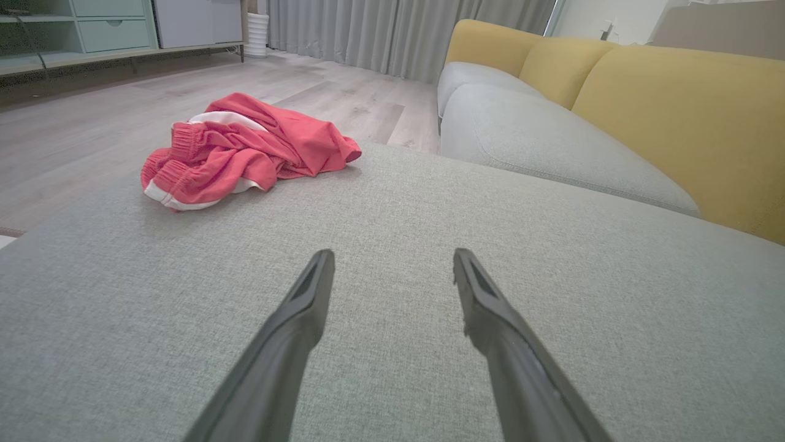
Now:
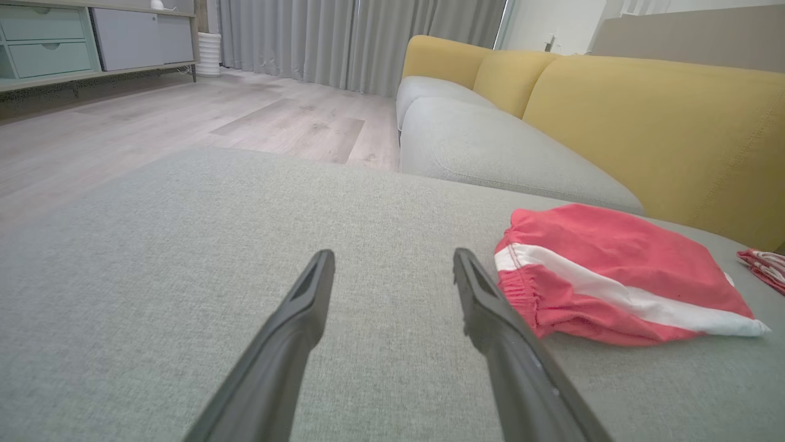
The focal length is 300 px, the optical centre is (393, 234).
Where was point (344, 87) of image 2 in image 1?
[386, 71]
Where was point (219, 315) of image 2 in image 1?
[292, 274]
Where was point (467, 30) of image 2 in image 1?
[516, 15]
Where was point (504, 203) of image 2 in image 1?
[556, 193]
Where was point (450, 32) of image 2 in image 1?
[498, 17]
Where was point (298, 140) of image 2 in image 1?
[339, 123]
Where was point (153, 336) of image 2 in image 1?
[236, 287]
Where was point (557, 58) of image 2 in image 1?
[614, 48]
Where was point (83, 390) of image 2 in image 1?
[177, 328]
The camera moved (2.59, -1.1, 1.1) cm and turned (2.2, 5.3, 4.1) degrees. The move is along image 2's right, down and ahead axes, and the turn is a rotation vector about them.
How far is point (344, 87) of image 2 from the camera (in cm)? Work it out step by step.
Same point in image 1: (386, 71)
Lens distortion: small
Corrected for the turn = (386, 71) rotated by (-2.2, -5.3, -4.1) degrees = (347, 86)
Shift in x = 347 - 344 = 3 px, too small to triangulate
Depth ~ 350.3 cm
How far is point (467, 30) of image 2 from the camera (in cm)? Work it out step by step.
Same point in image 1: (516, 15)
Lens distortion: small
Corrected for the turn = (516, 15) rotated by (-2.2, -5.3, -4.1) degrees = (467, 32)
Shift in y = 32 - 30 = 2 px, too small to triangulate
Depth ~ 322.0 cm
